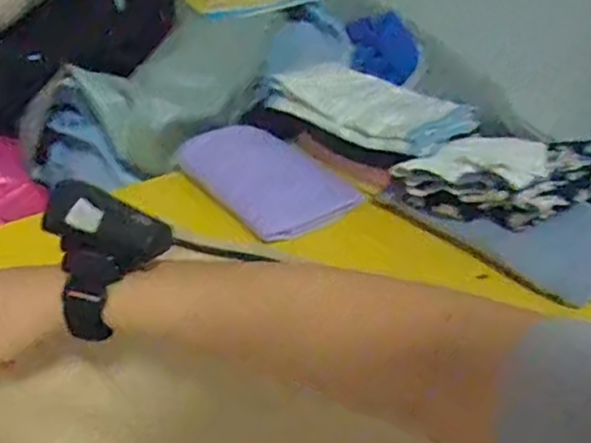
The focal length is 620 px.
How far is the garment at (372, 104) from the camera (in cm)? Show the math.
Edge pixels: (270, 76), (456, 135)
Real size ≈ 22.8 cm
Size in the image = sqrt((456 - 270)^2 + (135 - 76)^2) = 195 px
Depth = focal length * real size / size in the image = 620 * 22.8 / 195 = 72.5 cm
